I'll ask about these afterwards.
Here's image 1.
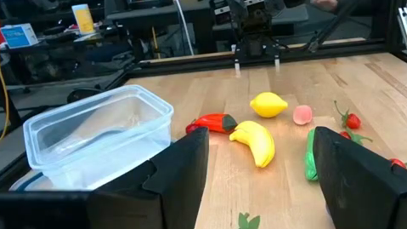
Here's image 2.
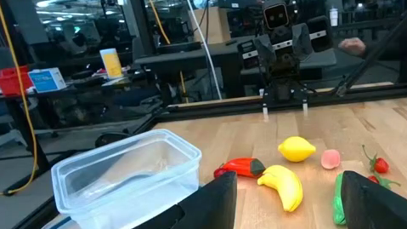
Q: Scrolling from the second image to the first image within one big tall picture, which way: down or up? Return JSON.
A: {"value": "down"}
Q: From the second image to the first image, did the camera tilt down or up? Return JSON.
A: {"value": "down"}
